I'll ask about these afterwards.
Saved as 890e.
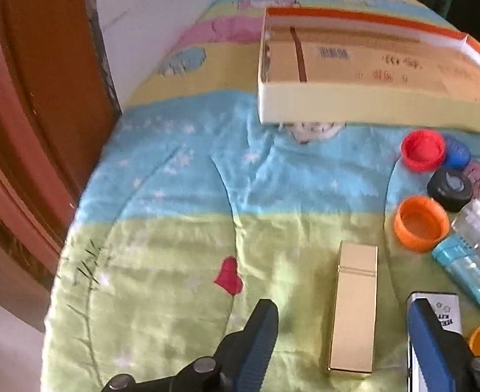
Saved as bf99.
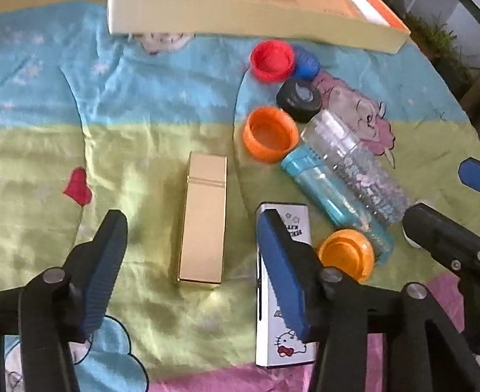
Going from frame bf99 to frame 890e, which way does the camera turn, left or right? Left
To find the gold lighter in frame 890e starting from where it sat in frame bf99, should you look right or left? Right
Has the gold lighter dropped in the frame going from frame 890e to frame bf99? No
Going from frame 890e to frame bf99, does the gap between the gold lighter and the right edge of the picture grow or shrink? Grow
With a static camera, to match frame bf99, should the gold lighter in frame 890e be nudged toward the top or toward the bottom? Toward the top
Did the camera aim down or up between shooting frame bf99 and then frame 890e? Up
